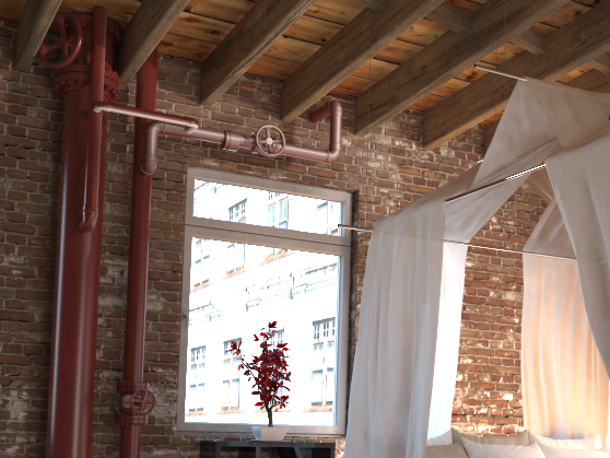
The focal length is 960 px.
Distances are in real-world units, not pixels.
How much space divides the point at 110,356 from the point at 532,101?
120 inches

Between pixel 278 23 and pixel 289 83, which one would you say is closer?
pixel 278 23

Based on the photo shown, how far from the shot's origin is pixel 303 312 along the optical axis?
689cm

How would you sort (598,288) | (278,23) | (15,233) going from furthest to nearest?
(15,233)
(278,23)
(598,288)

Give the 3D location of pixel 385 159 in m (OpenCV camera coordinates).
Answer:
(0.60, -0.51, 7.30)

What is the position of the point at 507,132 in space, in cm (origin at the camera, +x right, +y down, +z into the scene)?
(103, -49, 493)

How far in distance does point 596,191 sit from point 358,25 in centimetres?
252

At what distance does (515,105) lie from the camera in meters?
4.85

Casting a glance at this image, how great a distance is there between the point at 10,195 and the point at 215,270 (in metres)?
1.38

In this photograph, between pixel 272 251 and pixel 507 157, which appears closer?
pixel 507 157

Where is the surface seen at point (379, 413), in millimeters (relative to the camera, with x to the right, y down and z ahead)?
(405, 999, 5154)

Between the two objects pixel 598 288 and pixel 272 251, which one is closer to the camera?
pixel 598 288

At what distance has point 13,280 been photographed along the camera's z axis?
601 centimetres

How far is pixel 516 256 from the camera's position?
768 centimetres

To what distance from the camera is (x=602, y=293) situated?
153 inches

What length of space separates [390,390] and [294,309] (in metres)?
1.85

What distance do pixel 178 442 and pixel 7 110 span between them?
2.30 meters

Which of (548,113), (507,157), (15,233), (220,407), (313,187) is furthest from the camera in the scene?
(313,187)

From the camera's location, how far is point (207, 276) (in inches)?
261

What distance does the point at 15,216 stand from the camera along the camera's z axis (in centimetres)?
609

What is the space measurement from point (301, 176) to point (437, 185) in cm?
115

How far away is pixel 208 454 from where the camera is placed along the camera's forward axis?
6139 millimetres

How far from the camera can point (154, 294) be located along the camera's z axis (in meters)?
6.36
